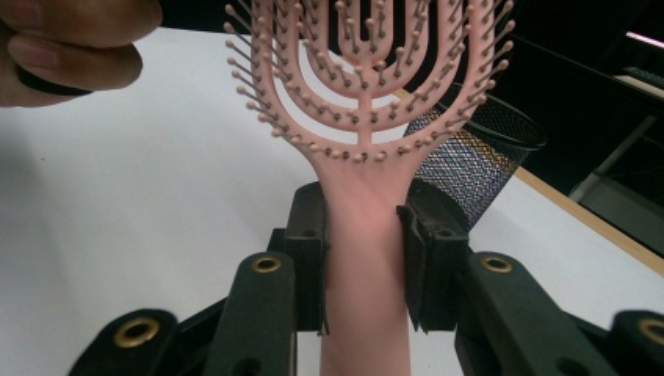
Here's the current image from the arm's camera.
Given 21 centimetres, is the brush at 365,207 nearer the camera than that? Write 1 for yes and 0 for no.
1
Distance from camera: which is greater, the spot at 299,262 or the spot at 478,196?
the spot at 478,196
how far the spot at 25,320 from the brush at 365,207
approximately 15.4 centimetres
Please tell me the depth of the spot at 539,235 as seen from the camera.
approximately 31.4 centimetres
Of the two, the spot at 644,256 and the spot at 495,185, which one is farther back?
the spot at 644,256
